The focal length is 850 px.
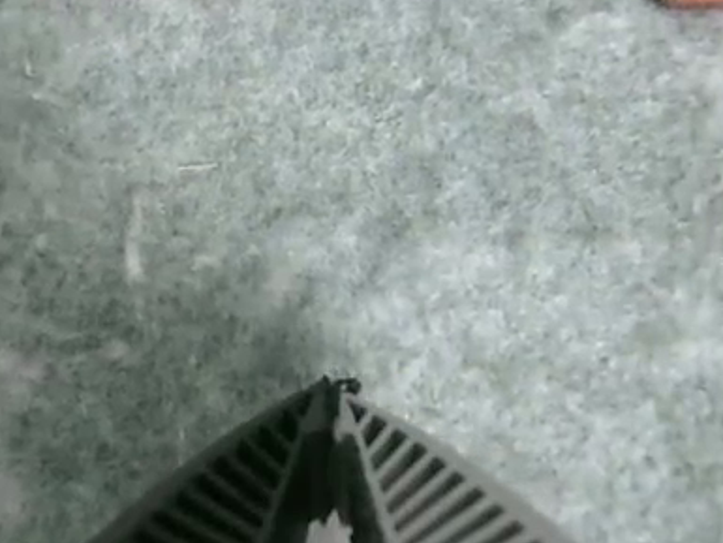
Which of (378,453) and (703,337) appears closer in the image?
(378,453)

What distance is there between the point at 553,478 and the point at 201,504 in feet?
0.191

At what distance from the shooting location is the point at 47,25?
0.144m

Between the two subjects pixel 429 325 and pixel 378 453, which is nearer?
pixel 378 453

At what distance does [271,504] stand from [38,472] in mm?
54

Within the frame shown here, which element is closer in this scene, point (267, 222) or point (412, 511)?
point (412, 511)

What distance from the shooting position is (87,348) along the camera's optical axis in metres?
0.139

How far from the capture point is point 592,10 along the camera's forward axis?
13.6 centimetres

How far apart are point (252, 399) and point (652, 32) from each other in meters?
0.087

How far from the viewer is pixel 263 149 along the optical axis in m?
0.139

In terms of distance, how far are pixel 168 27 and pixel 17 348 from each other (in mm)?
58

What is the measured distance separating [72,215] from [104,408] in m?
0.032

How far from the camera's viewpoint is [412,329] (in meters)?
0.135

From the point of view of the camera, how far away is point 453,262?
0.136m

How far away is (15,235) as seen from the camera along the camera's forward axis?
141mm

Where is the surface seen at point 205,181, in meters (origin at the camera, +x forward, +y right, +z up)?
(0.140, -0.026, 0.015)

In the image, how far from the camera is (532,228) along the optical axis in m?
0.135

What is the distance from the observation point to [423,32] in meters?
0.138

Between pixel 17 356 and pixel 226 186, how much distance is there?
1.71 inches

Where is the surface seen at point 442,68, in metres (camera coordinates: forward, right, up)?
(0.138, 0.013, 0.033)

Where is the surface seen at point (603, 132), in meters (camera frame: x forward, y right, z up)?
(0.135, 0.039, 0.022)
